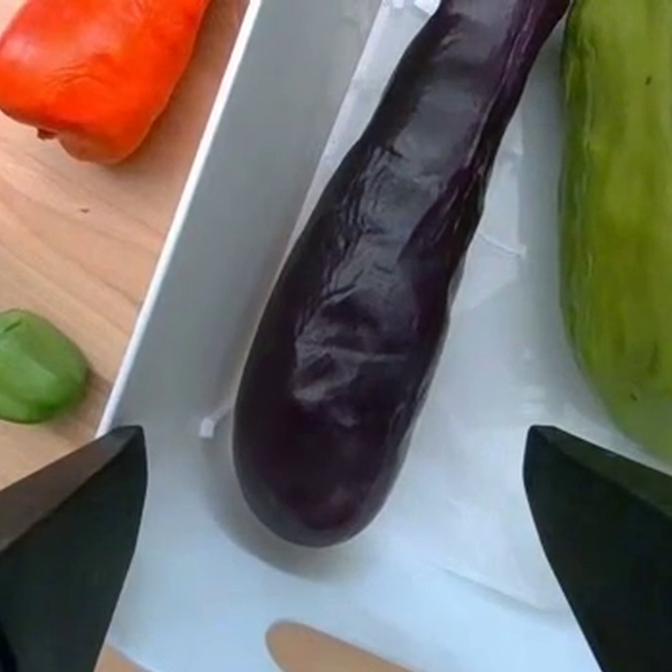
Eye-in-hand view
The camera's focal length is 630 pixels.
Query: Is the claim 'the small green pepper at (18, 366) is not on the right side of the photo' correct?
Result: Yes
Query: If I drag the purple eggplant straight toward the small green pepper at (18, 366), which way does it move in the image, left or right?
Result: Left
